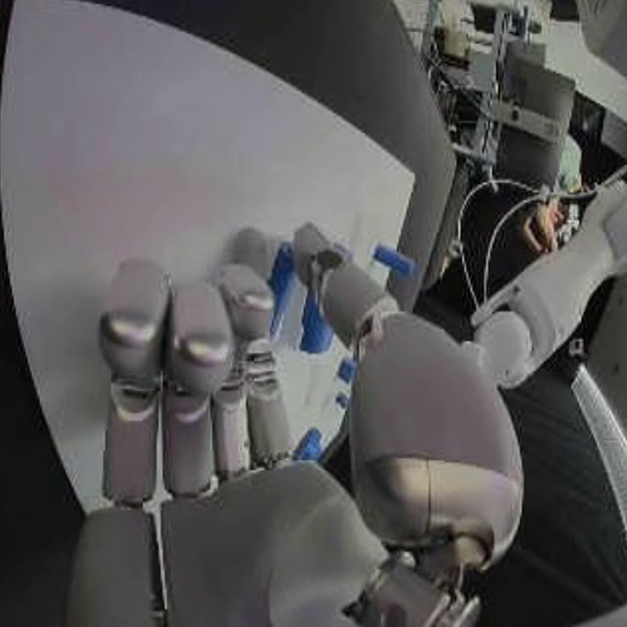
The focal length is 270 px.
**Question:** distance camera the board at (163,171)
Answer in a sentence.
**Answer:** The camera is 8.7cm from the board at (163,171).

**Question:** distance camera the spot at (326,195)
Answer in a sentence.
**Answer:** The camera is 18.0cm from the spot at (326,195).

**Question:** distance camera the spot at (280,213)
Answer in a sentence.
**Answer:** The camera is 15.0cm from the spot at (280,213).

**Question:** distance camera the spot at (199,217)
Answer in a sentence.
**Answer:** The camera is 10.8cm from the spot at (199,217).

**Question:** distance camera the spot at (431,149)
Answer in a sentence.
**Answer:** The camera is 37.5cm from the spot at (431,149).

